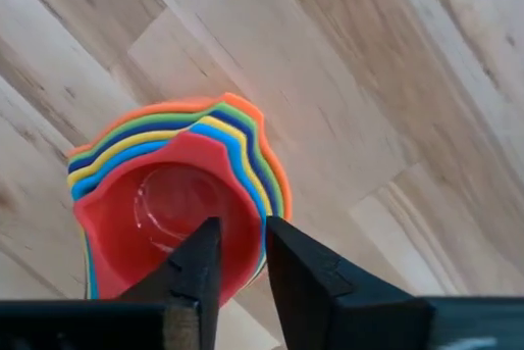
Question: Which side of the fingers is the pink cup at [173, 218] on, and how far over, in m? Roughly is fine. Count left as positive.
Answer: +0.03

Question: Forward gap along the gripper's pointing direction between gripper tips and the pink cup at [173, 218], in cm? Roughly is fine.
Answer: 2

